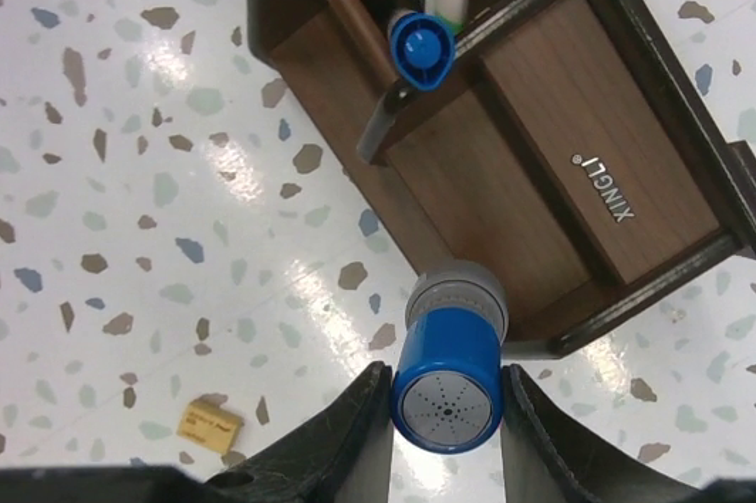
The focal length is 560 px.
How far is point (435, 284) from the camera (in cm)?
16.9
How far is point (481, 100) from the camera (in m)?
0.22
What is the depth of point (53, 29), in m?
0.31
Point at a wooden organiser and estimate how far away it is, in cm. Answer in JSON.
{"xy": [569, 165], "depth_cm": 18.8}
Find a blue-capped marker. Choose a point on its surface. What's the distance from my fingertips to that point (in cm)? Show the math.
Where the fingertips would meet: at (446, 372), depth: about 14.9 cm
Blue-capped marker: at (422, 47), depth: about 13.3 cm
Ahead = object depth - fingertip depth = 13.3 - 14.9 = -1.6 cm
Right of the fingertips: about -0.6 cm
Down from the fingertips: about -8.0 cm
Distance = sqrt(ahead^2 + right^2 + down^2) = sqrt((-1.6)^2 + (-0.6)^2 + (-8.0)^2) = 8.2 cm
